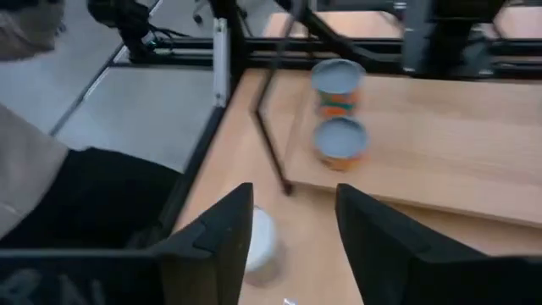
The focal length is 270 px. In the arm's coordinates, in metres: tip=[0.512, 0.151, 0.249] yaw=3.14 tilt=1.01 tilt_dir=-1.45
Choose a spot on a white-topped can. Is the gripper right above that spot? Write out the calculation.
White-topped can: pixel (260, 237)
Spot straight below the gripper: (323, 293)
Error right in the image ~ -0.053 m
Error up in the image ~ 0.042 m
Image right, in the arm's axes = (cos(yaw), sin(yaw)) = (cos(3.14), sin(3.14)) = (-1.000, 0.002)
Image up, in the arm's axes = (-sin(yaw), cos(yaw)) = (-0.002, -1.000)
Move = error right * image right + error up * image up = -0.053 * (-1.000, 0.002) + 0.042 * (-0.002, -1.000) = (0.053, -0.042) m
Goal = tip + move = (0.512, 0.151) + (0.053, -0.042) = (0.565, 0.109) m
Distance to move = sqrt(0.053**2 + (-0.042)**2) = 0.068 m
Lined up (within 0.02 m)? 0.068 >= 0.02, so no
